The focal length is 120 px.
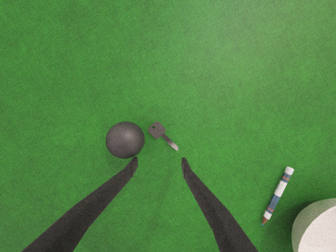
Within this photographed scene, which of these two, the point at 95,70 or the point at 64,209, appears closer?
the point at 95,70

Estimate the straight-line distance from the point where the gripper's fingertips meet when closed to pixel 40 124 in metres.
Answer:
0.189

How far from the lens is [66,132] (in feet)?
0.577

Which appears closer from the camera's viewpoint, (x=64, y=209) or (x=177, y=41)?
(x=177, y=41)

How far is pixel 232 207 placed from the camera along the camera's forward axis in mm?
187

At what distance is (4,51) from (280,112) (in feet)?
1.318

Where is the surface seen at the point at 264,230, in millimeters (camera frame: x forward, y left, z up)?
(190, -156, -170)

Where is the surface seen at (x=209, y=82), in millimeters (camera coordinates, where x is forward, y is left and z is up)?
(166, -59, 62)

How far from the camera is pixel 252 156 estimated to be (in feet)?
0.582

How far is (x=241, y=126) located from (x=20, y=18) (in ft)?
1.123

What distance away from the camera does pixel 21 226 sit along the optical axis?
0.193 m

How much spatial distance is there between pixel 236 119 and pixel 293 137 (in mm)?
91

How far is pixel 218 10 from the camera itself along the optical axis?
0.156 m

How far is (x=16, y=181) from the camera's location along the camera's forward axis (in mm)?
185

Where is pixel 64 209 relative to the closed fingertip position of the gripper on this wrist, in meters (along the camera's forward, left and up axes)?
(0.039, 0.157, -0.088)

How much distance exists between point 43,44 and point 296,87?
14.17 inches

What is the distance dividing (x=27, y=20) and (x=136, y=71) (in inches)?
6.39

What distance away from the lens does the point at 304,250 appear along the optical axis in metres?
0.183

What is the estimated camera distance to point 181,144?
17.6 centimetres

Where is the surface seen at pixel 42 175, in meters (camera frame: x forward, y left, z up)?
(0.184, 0.196, -0.079)

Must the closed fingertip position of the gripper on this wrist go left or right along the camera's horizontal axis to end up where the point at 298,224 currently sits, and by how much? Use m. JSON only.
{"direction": "right", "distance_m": 0.190}

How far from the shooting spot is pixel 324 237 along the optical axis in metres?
0.186

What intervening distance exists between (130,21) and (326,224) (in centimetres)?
42.4

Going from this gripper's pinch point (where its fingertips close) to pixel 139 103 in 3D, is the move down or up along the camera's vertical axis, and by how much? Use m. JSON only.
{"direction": "up", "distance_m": 0.079}
